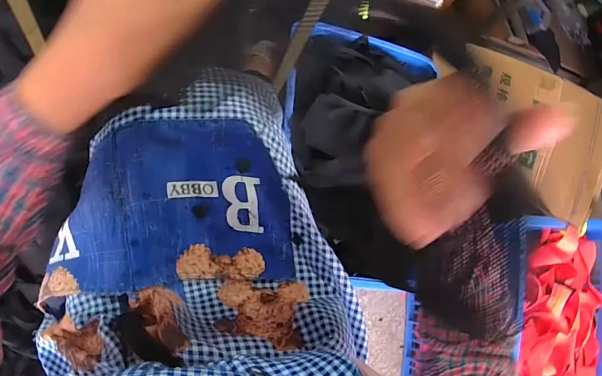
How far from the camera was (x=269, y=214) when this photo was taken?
1.423 ft

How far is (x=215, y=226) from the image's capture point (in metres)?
0.423

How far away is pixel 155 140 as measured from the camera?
0.383m

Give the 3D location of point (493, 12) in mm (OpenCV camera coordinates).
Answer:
(776, -662, 1242)

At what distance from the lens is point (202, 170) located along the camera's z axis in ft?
1.357

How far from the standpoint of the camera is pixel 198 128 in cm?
40.4

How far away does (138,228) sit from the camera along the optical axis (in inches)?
14.64

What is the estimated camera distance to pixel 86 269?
0.370 m

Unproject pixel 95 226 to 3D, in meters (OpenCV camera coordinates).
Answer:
(-0.213, 0.038, 0.365)

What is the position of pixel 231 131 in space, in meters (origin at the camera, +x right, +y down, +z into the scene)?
(-0.075, -0.062, 0.419)

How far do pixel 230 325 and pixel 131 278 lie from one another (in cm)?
11.3

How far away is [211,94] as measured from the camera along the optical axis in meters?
0.425

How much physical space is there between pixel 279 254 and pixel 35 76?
328mm

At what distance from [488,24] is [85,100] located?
1473 millimetres

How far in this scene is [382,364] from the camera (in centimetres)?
114.3
